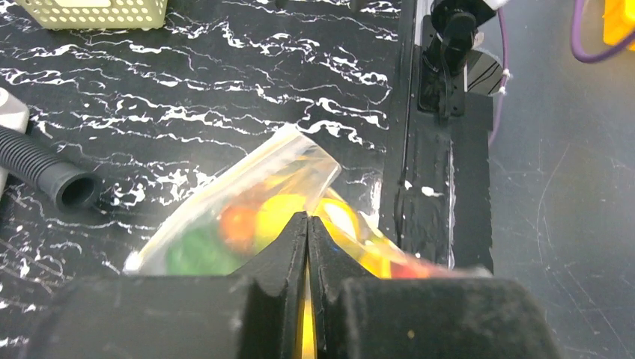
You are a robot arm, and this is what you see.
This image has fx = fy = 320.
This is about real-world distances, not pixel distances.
What is the distance between the spot at <511, 94> and the spot at <260, 108>, measured point to point?
About 0.395 metres
please estimate depth for the spot at <22, 201>
About 0.415 metres
i need the depth for the spot at <432, 267>
About 0.405 metres
Which of the two, the spot at <145, 33> or the spot at <195, 150>, is further from the camera?
The spot at <145, 33>
In this photo, does the spot at <511, 94> lie less than 1.1 metres from the point the shot was taken from? Reply YES or NO.
YES
What is the distance between the camera and the spot at <260, 108>?
About 0.482 metres
